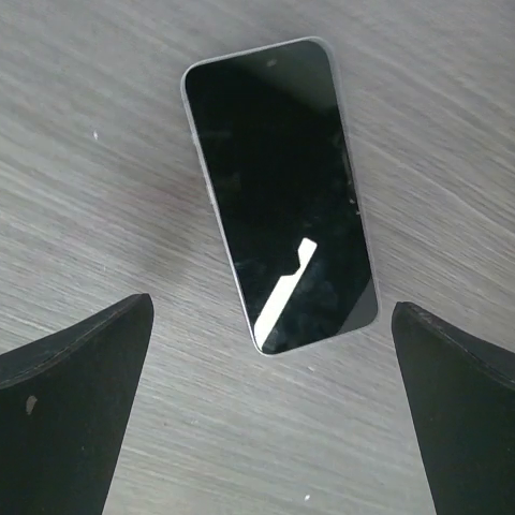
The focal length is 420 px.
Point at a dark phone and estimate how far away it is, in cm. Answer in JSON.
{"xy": [262, 106], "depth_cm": 20.9}
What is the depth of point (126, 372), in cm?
12.6
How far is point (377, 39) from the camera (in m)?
0.218
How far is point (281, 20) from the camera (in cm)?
20.9
